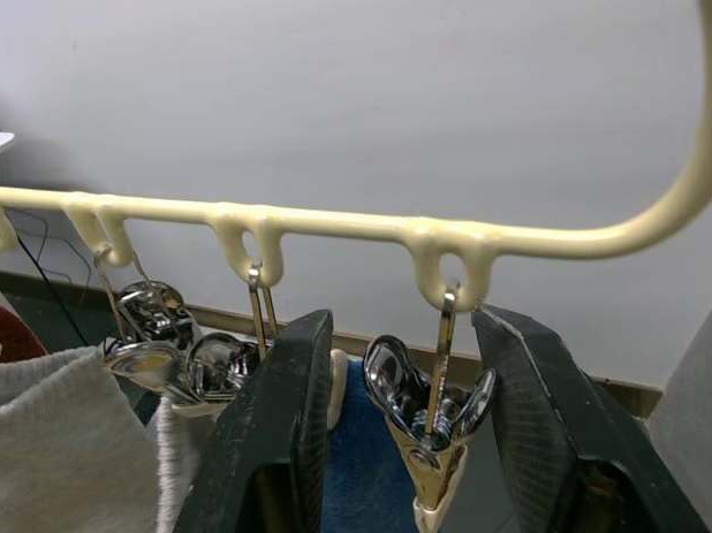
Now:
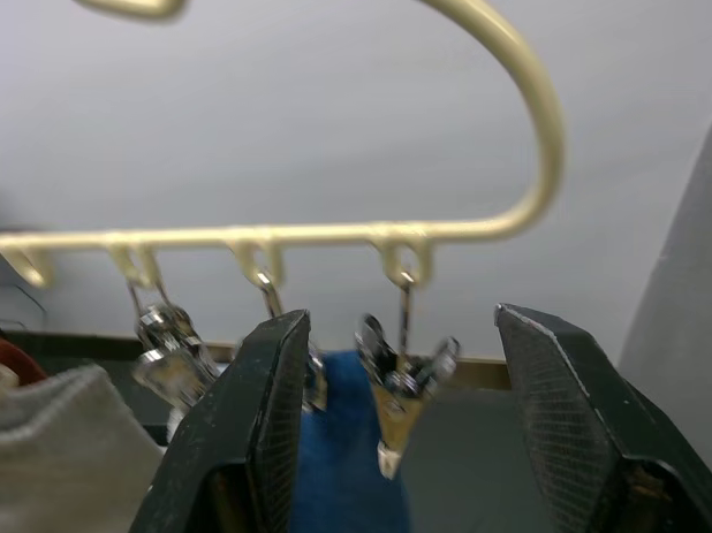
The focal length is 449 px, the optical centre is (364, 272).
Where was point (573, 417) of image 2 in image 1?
on the gripper
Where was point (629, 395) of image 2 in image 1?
on the gripper
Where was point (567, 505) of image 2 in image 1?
on the gripper
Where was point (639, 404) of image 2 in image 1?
on the gripper
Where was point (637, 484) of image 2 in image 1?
on the gripper
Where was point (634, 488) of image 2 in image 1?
on the gripper
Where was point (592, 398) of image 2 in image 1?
on the gripper
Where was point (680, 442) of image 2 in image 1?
on the gripper
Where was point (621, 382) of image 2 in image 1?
on the gripper
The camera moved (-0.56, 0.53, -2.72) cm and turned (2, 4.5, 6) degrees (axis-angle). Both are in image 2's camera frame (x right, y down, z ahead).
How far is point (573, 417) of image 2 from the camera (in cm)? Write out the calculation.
In image 1: it moves with the camera, so can't triangulate
Estimated depth ≈ 7.1 cm
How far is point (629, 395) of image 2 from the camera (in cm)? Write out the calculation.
In image 1: it moves with the camera, so can't triangulate
Estimated depth ≈ 6.7 cm
